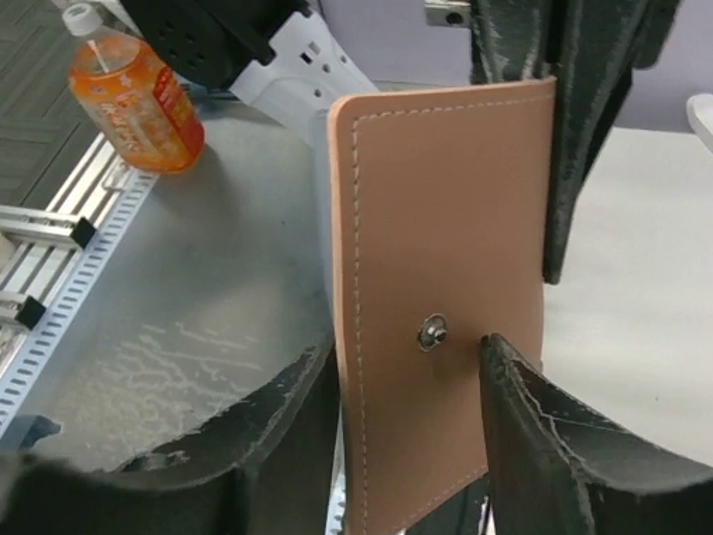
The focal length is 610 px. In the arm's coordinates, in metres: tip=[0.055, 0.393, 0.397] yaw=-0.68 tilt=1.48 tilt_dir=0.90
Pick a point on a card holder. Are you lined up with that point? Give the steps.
Card holder: at (442, 153)
Spot straight below the gripper: (409, 344)
Error right in the image ≈ 0.012 m
Error up in the image ≈ 0.022 m
Image right, in the arm's axes = (cos(yaw), sin(yaw)) = (cos(-0.68), sin(-0.68)) = (0.778, -0.629)
Image up, in the arm's axes = (-sin(yaw), cos(yaw)) = (0.629, 0.778)
Move = error right × image right + error up × image up = 0.012 × (0.778, -0.629) + 0.022 × (0.629, 0.778) = (0.023, 0.010) m
Target = tip + move = (0.055, 0.393) + (0.023, 0.010) = (0.078, 0.403) m
Distance to move = √(0.023² + 0.010²) = 0.025 m
Lined up (within 0.02 m)? 0.025 ≥ 0.02, so no
